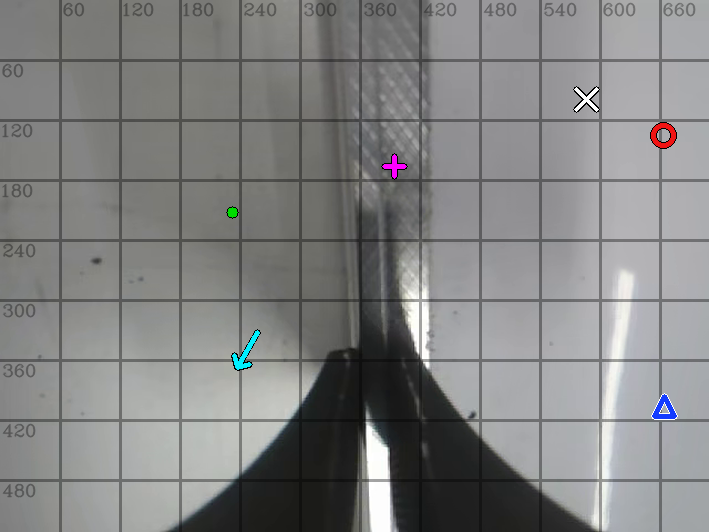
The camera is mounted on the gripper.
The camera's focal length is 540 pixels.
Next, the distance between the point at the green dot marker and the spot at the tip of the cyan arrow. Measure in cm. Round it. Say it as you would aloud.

four centimetres

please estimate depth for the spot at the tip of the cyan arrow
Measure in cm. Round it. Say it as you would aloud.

twelve centimetres

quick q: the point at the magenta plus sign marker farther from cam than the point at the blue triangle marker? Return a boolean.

false

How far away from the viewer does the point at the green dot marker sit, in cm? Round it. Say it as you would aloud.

eleven centimetres

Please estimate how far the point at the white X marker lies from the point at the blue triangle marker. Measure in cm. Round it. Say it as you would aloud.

eight centimetres

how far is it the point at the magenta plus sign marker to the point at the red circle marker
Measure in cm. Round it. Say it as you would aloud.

six centimetres

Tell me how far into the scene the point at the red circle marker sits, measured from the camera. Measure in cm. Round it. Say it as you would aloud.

twelve centimetres

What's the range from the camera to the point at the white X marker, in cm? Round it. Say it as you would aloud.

eleven centimetres

